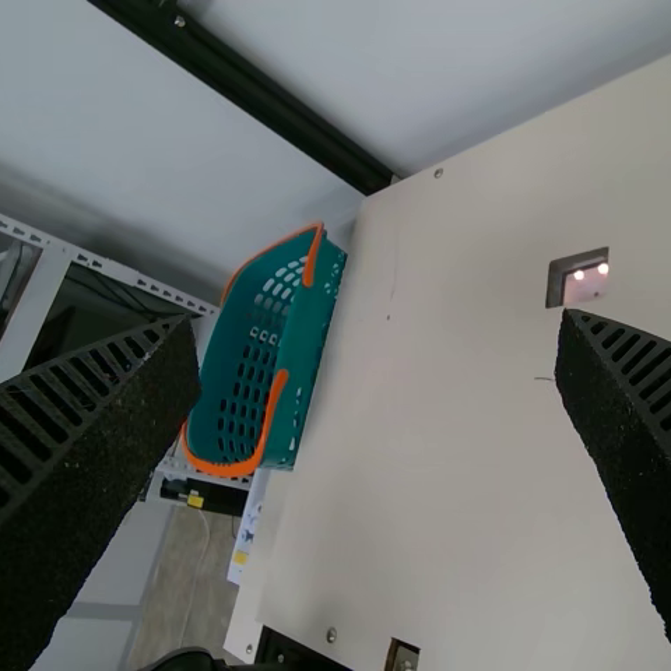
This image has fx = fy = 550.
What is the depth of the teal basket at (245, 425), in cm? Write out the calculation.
True size: about 38.5 cm
Edge pixels: (230, 477), (291, 236)
Size in the image = sqrt((291 - 230)^2 + (477 - 236)^2) = 249 px
Depth = focal length * true size / size in the image = 550 * 38.5 / 249 = 85.0 cm
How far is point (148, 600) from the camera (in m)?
2.626
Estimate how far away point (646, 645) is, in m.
0.355
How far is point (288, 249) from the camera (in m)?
0.909
